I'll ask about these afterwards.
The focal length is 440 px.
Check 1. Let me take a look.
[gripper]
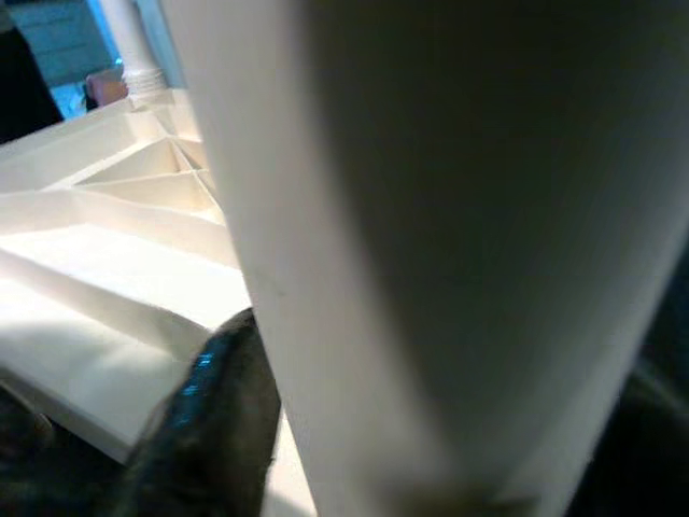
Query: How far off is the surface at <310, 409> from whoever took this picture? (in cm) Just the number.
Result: 6.0
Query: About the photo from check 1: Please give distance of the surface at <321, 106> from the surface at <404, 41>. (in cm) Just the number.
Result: 0.9
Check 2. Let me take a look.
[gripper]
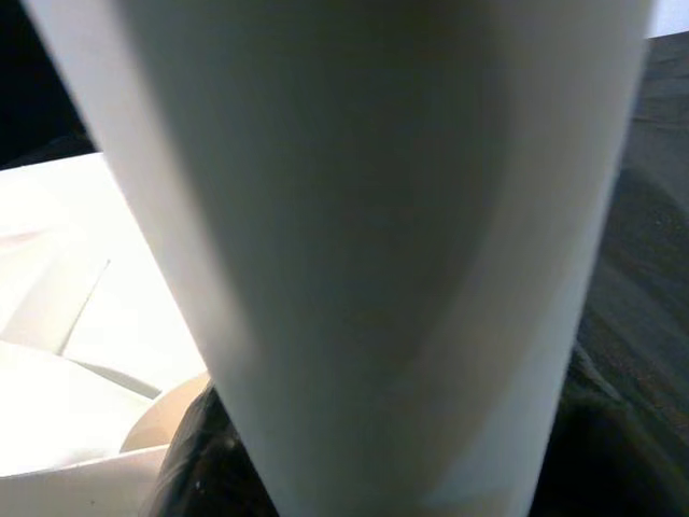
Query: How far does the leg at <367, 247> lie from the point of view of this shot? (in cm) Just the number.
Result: 4.7
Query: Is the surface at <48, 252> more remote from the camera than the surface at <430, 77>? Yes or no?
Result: yes
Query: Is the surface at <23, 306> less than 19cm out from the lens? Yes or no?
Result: no
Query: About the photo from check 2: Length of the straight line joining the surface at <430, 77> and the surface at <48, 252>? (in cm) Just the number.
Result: 32.2
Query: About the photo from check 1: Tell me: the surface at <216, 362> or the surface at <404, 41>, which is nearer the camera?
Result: surface at <404, 41>
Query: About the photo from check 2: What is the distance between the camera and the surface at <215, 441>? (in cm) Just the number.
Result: 6.4
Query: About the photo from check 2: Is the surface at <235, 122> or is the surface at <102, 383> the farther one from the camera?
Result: surface at <102, 383>
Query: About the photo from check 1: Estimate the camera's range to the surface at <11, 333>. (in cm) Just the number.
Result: 23.7
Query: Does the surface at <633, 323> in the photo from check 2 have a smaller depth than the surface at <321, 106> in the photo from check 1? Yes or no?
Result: no
